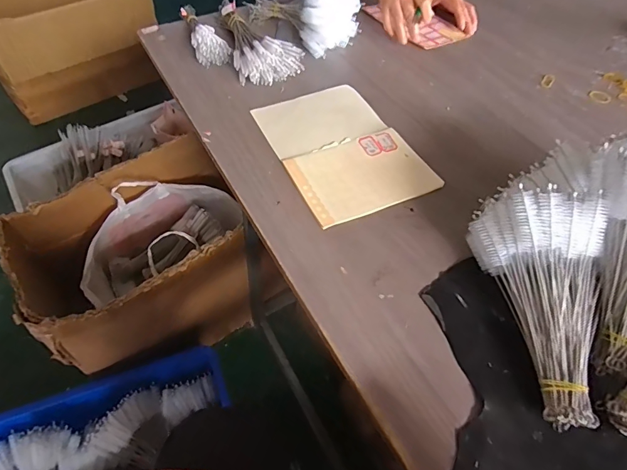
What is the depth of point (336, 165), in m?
0.577
